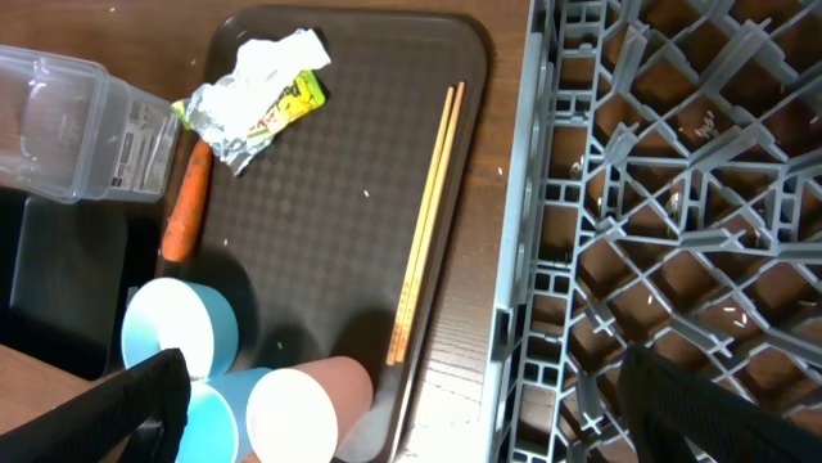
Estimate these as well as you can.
Query: In the camera's view, which direction should the gripper travel to get farther from the carrot, right or left?
a. left
b. right
Result: b.
Query: To keep clear of the carrot, which way should the gripper head, right or left, from the camera's view?
a. right
b. left
Result: a.
